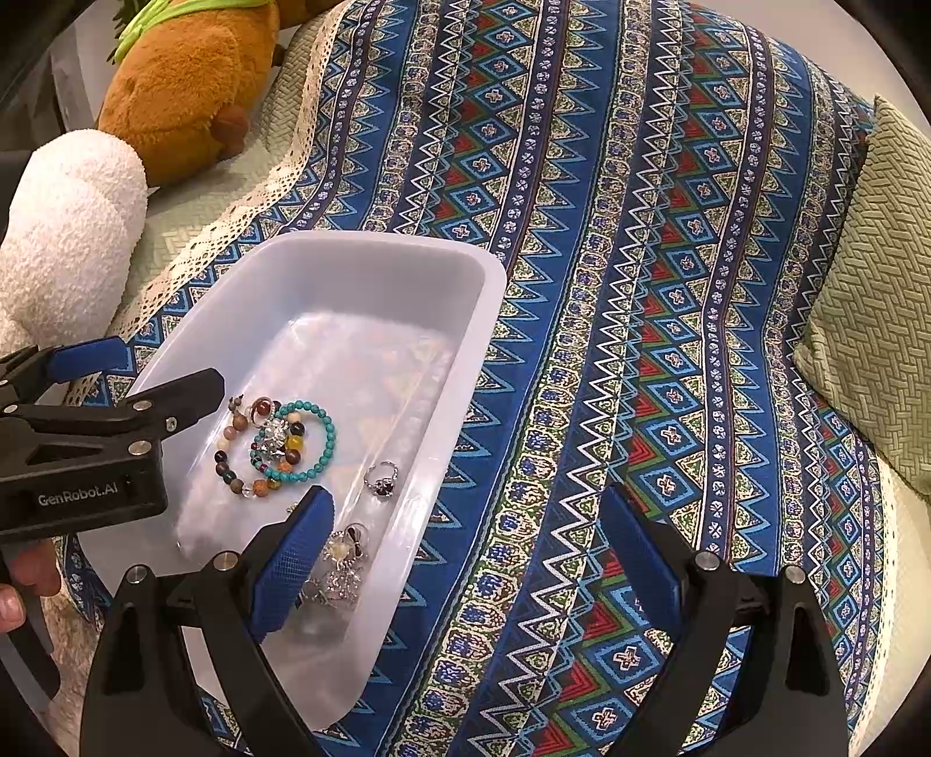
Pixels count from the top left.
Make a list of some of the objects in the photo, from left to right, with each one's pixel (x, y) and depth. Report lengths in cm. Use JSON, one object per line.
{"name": "silver jewelry", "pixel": [270, 445], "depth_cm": 20.6}
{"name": "turquoise bead bracelet", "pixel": [276, 448], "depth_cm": 20.5}
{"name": "silver ring", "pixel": [311, 591], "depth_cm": 16.3}
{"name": "silver ring", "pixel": [341, 587], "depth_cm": 16.6}
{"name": "silver ring", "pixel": [344, 548], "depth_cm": 17.5}
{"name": "silver ring", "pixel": [383, 488], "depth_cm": 20.2}
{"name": "white plastic bin", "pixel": [389, 335], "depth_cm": 27.5}

